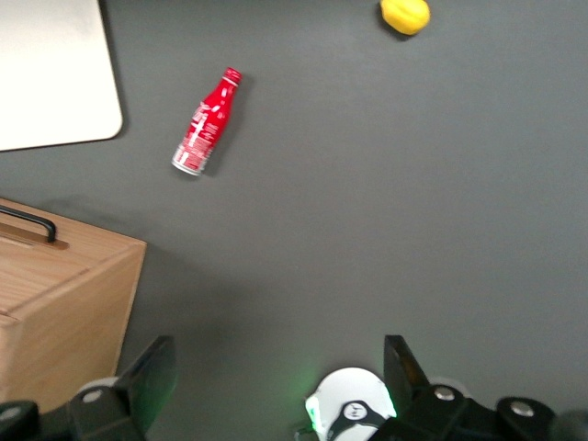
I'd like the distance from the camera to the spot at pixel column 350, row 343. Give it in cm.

71.6

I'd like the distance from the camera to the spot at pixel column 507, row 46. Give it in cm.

61.7

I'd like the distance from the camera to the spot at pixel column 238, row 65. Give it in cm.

61.2

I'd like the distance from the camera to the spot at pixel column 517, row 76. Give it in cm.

62.8

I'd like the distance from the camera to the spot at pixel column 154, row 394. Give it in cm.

12.1

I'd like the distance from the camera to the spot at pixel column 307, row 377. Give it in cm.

72.7

